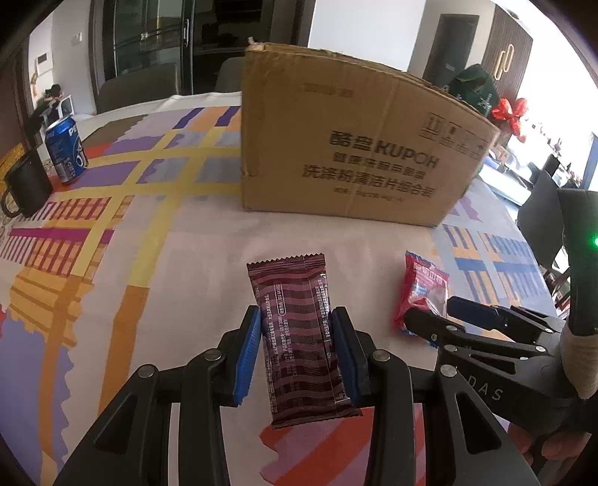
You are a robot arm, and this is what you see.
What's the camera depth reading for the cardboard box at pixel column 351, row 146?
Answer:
15.8cm
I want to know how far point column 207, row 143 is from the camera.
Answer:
29.8cm
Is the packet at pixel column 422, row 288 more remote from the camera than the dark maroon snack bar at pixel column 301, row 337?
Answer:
yes
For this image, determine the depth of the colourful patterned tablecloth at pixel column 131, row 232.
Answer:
18.3cm
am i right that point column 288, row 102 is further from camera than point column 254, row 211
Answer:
no
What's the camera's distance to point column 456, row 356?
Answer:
7.9cm
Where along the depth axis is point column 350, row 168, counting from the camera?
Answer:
17.6cm
